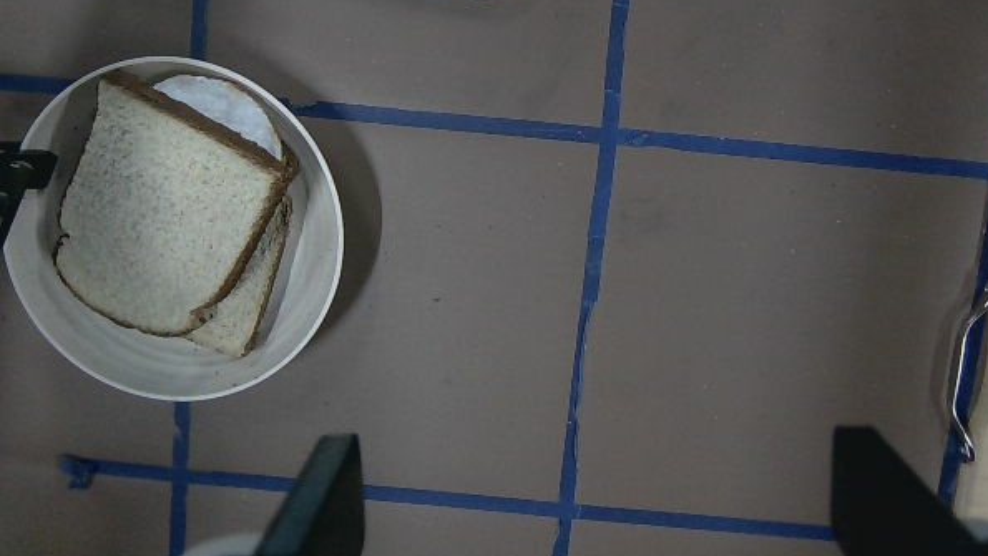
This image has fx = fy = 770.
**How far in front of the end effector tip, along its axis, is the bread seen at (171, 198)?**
around 26.2 cm

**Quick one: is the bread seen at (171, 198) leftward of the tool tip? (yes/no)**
yes

